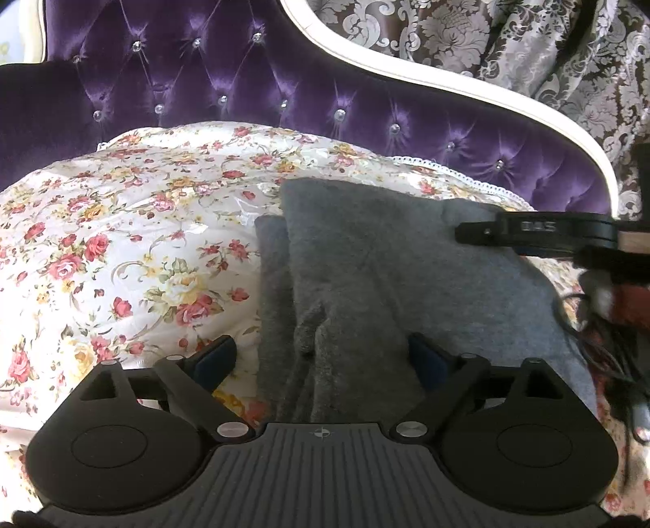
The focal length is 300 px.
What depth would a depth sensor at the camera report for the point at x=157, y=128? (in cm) 38.0
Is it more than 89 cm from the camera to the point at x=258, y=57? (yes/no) no
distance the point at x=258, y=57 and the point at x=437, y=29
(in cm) 31.9
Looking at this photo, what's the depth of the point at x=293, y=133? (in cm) 36.9
